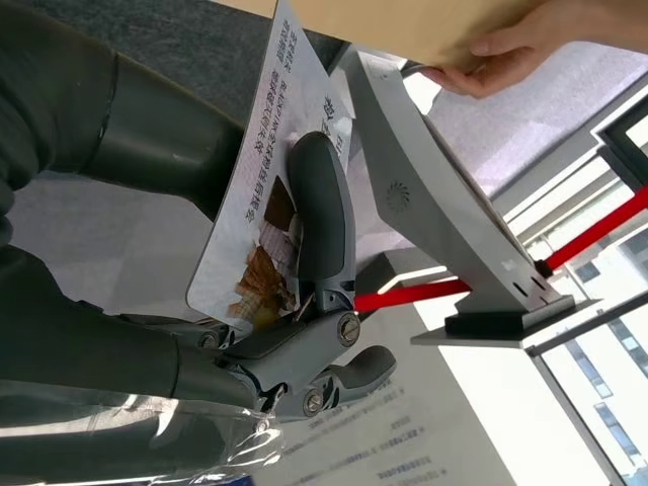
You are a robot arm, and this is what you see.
From this vantage point, how far off is point (x=472, y=410) in centimetres? Tell me briefly. Answer: Depth: 291 cm.
Given 100 cm, is point (x=394, y=215) nearer the camera than that? Yes or no? Answer: No
Identify the one closer to the camera: point (x=358, y=438) or point (x=459, y=392). Answer in a sentence. Answer: Point (x=459, y=392) is closer.
Does point (x=515, y=39) fall at a range of less than 110 cm from the camera? Yes or no? Answer: Yes
